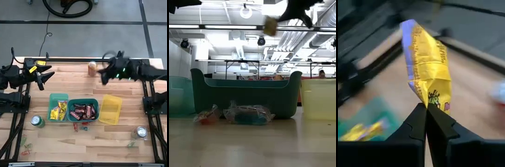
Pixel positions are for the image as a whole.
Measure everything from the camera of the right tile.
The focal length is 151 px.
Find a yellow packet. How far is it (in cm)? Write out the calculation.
Position in the image: (429, 69)
Opposite edges: (407, 70), (448, 63)
Apparent span = √((448 − 407)² + (70 − 63)²) = 42 px
Real span ≈ 3.2 cm
Depth = focal length × real span ÷ apparent span = 151 × 3.2 ÷ 42 = 11.5 cm
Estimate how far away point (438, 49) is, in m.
0.12
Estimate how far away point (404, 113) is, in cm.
47.7
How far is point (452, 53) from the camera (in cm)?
55.2
